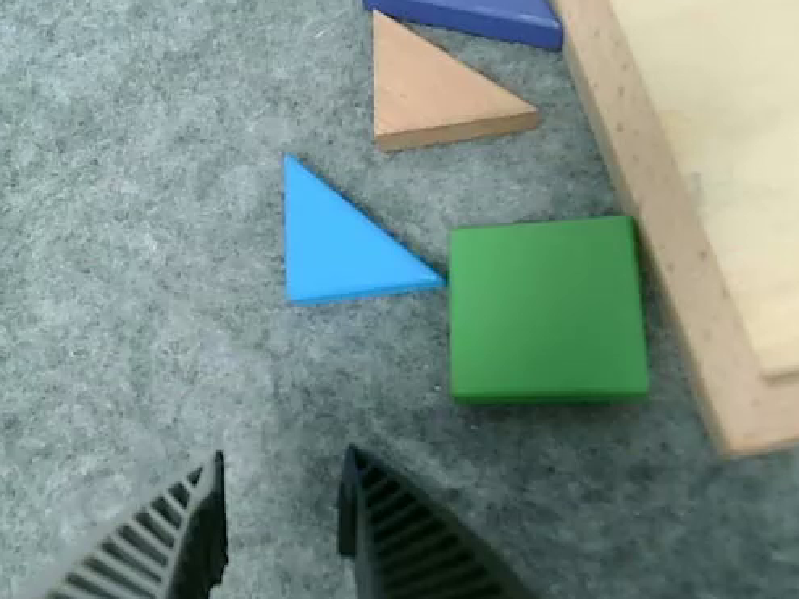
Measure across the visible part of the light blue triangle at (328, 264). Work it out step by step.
Actual span ≈ 2.1 cm
Edges: (298, 302), (366, 218)
Apparent span = sqrt((366 - 298)^2 + (302 - 218)^2) = 108 px
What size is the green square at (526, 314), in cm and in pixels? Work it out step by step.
Actual span ≈ 3.2 cm
Edges: (451, 320), (641, 306)
Apparent span = sqrt((641 - 451)^2 + (320 - 306)^2) = 191 px
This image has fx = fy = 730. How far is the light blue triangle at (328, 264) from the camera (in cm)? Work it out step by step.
Depth = focal length * actual span / apparent span = 730 * 2.1 / 108 = 14.2 cm
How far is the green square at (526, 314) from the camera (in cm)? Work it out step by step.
Depth = focal length * actual span / apparent span = 730 * 3.2 / 191 = 12.2 cm
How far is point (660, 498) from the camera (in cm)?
12.2
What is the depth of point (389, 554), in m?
0.101
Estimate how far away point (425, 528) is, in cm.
10.5
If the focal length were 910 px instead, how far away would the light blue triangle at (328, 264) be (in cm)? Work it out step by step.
Depth = focal length * actual span / apparent span = 910 * 2.1 / 108 = 17.7 cm
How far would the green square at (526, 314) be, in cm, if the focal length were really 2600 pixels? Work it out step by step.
Depth = focal length * actual span / apparent span = 2600 * 3.2 / 191 = 43.6 cm
